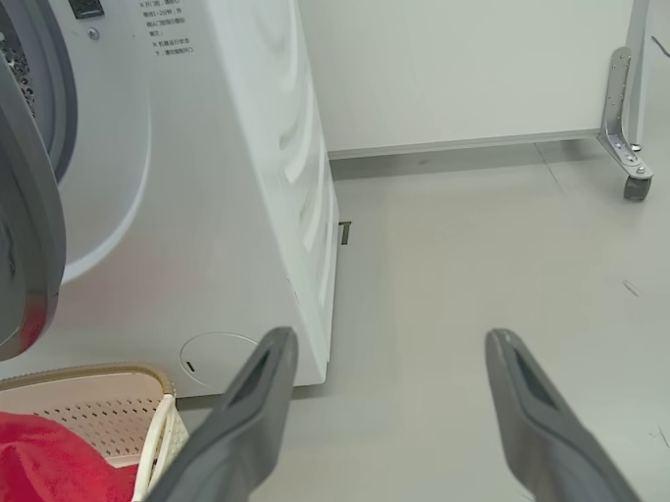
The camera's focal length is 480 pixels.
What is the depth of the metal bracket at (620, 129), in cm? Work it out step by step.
Real size ≈ 21.0 cm
Edges: (610, 67), (628, 175)
Apparent size = √((628 - 610)² + (175 - 67)²) = 109 px
Distance = focal length · real size / apparent size = 480 · 21.0 / 109 = 92.5 cm
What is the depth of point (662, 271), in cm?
73.3
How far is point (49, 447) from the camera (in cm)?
42.4
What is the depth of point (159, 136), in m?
0.385
